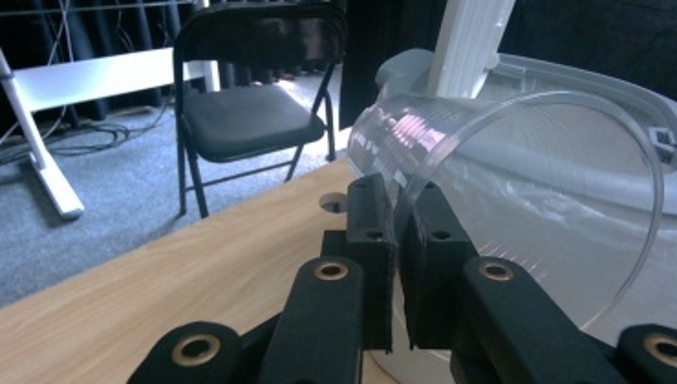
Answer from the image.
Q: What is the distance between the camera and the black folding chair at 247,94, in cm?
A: ~126.1cm
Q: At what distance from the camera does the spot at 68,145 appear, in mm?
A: ~1755mm
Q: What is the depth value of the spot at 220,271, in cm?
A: ~44.5cm
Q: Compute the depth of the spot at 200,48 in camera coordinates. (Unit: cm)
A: ~84.4cm
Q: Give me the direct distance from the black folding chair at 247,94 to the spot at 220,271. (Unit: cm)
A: ~92.0cm
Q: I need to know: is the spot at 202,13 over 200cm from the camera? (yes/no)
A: no
